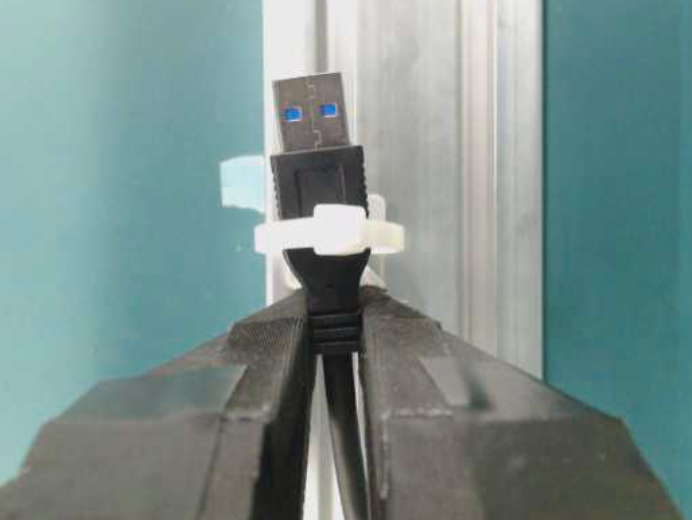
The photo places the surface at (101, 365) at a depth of 207 mm.
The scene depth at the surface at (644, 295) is 218 mm.
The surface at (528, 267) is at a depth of 189 mm.
